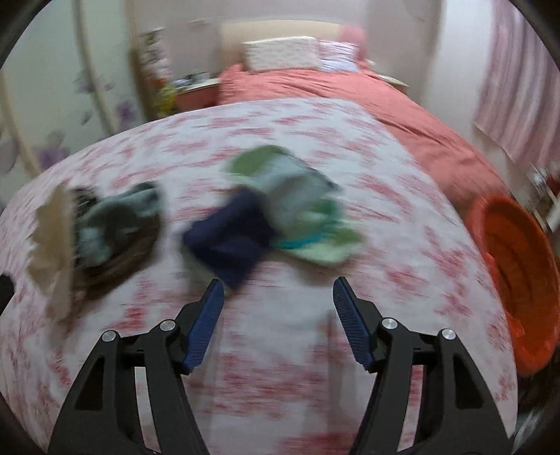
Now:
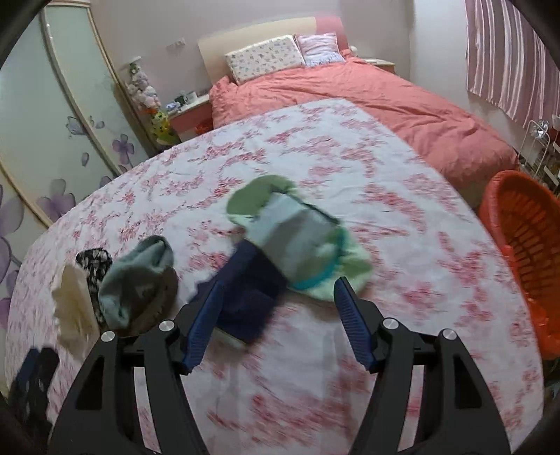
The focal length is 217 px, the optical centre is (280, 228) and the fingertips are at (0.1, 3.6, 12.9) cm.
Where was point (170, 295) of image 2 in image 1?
[153, 239]
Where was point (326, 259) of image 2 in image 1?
[317, 225]
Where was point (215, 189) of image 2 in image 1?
[217, 153]
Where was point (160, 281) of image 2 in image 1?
[145, 226]
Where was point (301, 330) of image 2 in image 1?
[284, 289]
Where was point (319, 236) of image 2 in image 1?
[315, 201]
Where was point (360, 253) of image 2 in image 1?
[351, 226]
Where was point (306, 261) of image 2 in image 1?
[298, 222]
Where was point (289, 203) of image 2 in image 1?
[293, 162]
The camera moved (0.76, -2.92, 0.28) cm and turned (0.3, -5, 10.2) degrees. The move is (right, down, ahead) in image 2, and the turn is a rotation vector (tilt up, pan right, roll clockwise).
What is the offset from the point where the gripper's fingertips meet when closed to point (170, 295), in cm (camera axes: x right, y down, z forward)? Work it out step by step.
Same point in image 1: (153, 239)
Lens distortion: too large to triangulate
Depth by eye ≈ 15.1 cm
Right of the camera ≈ -8.7 cm
Down from the camera ≈ 5.3 cm
From the fingertips = (right, down, depth) - fingertips = (-8.7, 5.3, 15.1) - (0.1, 3.6, 12.9) = (-8.8, 1.7, 2.2) cm
If I closed now, would that point be between the fingertips? no
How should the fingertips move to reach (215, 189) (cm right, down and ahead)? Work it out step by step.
Same point in image 1: (217, 153)
Lens distortion: too large to triangulate
Depth by eye ≈ 24.1 cm
Right of the camera ≈ -7.5 cm
Down from the camera ≈ -4.5 cm
From the fingertips = (right, down, depth) - fingertips = (-7.5, -4.5, 24.1) - (0.1, 3.6, 12.9) = (-7.6, -8.1, 11.2) cm
If I closed now, would that point be between the fingertips? no
